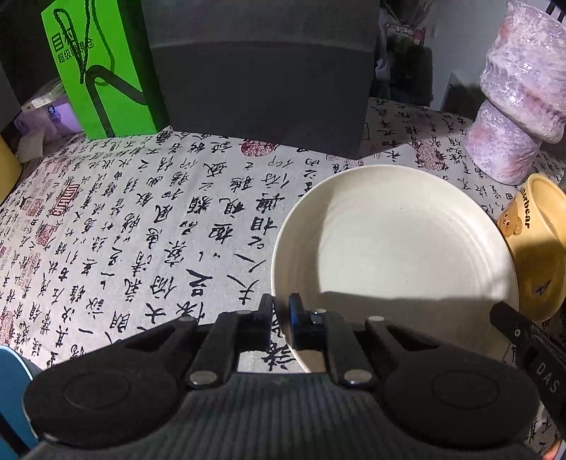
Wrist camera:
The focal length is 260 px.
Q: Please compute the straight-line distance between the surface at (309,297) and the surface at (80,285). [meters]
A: 0.229 meters
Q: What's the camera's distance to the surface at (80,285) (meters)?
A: 0.212 meters
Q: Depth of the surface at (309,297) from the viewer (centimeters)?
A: 18.7 centimeters
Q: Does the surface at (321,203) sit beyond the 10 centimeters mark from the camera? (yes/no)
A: yes
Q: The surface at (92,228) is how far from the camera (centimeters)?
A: 25.1 centimeters
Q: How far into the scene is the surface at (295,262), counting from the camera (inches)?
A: 7.7 inches
